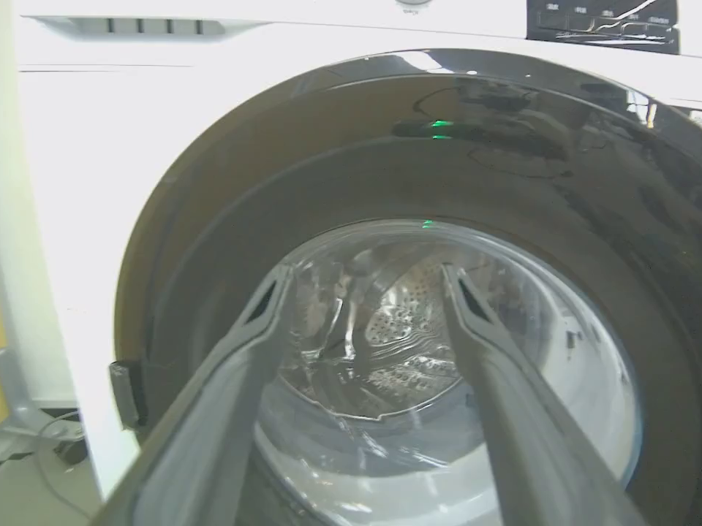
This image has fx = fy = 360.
Q: Estimate the camera's range to the point at 124,369.
A: Approx. 0.291 m
Q: Identify whichever of the point at 54,49 and the point at 6,152 lies farther from the camera.
A: The point at 6,152
Q: The point at 540,23 and the point at 8,454: which is further from the camera?
A: The point at 8,454
Q: depth from camera for the point at 393,19
A: Approx. 0.266 m
Q: Quick sanity check: the point at 103,43 more than 0.4 m out from the camera?
A: Nope
Q: need distance the point at 6,152 to the point at 124,369
A: Approx. 0.783 m
Q: How far would I have to move to get from the point at 8,454 to the point at 103,43 in a straight line?
A: Approx. 1.042 m
